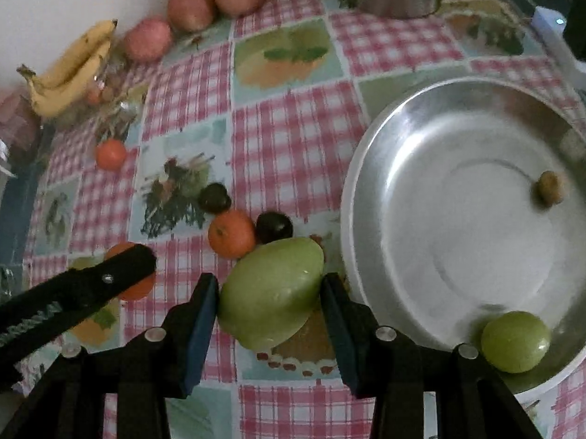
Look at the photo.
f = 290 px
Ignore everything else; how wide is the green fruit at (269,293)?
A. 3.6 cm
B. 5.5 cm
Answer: A. 3.6 cm
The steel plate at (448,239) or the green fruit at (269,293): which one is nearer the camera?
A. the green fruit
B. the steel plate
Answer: A. the green fruit
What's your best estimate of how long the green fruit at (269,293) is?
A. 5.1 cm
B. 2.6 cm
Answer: A. 5.1 cm
